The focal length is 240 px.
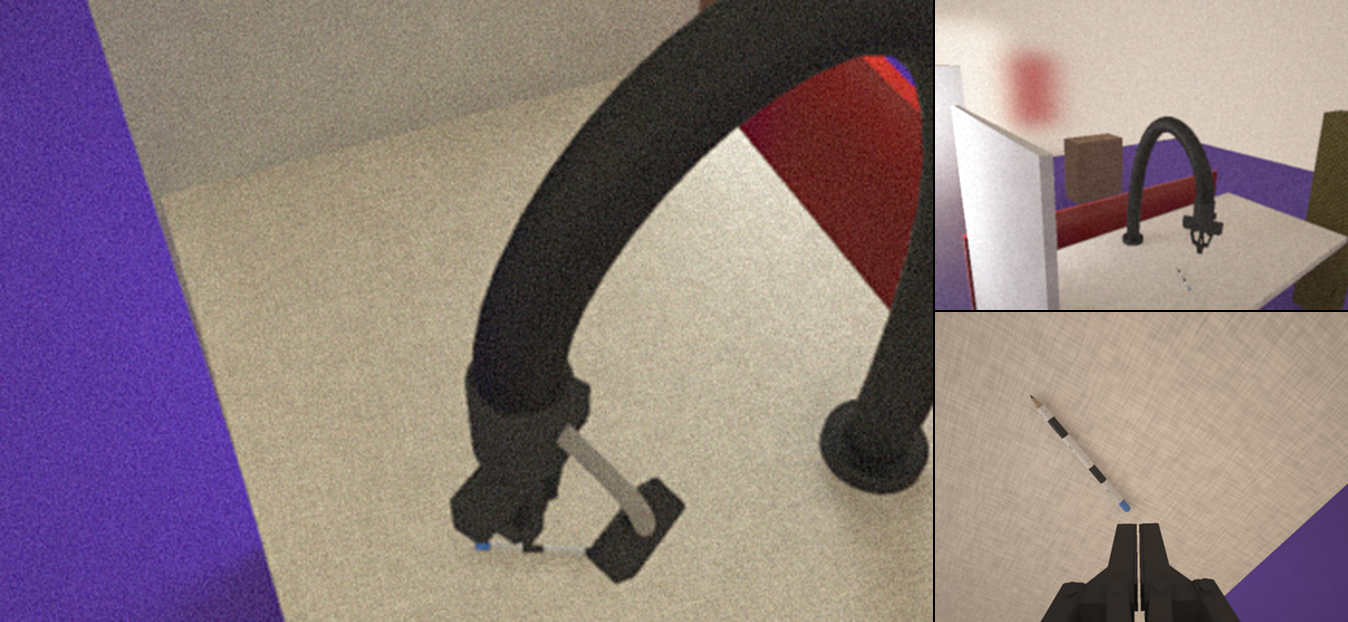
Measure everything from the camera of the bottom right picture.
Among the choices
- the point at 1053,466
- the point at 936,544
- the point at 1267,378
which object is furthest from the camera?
the point at 936,544

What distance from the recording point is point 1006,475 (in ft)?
0.719

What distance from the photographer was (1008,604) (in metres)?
0.294

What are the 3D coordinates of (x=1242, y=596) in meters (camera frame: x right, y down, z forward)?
(0.640, 0.820, 1.496)

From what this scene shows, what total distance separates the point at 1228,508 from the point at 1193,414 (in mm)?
103

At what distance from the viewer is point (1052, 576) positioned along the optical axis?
27.4cm

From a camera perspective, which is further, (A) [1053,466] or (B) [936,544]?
(B) [936,544]

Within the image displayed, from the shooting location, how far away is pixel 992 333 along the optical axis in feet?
0.561

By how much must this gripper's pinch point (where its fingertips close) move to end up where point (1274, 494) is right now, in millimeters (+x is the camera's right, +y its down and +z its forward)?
(130, -6, 116)

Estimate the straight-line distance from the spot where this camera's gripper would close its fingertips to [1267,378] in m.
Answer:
0.160

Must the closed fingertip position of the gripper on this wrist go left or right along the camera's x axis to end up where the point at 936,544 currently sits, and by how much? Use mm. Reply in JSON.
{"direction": "left", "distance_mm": 219}

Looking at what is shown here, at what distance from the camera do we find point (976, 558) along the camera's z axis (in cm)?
26.2

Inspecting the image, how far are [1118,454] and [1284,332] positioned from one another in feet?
0.509

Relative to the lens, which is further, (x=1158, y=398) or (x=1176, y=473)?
(x=1176, y=473)

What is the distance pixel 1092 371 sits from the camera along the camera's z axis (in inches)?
7.15

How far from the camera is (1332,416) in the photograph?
0.642 feet

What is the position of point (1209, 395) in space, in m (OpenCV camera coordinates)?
(0.054, -0.057, 0.189)

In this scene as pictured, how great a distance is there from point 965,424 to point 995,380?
0.163 feet

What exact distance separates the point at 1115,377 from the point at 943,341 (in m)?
0.128

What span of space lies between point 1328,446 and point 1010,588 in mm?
367

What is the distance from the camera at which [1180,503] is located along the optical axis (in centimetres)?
23.2

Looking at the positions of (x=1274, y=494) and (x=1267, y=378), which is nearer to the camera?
(x=1267, y=378)

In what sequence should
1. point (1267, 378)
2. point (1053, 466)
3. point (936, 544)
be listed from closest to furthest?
point (1267, 378), point (1053, 466), point (936, 544)

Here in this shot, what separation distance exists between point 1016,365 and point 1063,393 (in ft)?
0.127

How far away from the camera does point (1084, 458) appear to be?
0.672ft

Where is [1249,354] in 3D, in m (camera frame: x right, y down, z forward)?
(0.081, -0.084, 0.176)
